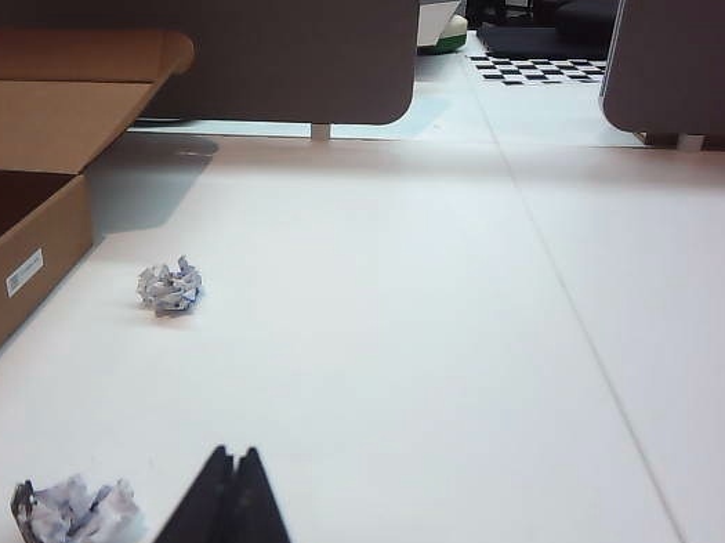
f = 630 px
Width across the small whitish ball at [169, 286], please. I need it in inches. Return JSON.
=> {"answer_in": 1.7}
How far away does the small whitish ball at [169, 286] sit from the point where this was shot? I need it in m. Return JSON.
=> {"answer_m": 0.409}
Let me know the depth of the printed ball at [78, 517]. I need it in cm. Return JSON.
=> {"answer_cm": 26.1}
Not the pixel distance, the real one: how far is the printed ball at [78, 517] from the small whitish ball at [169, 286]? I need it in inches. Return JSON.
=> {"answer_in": 6.7}
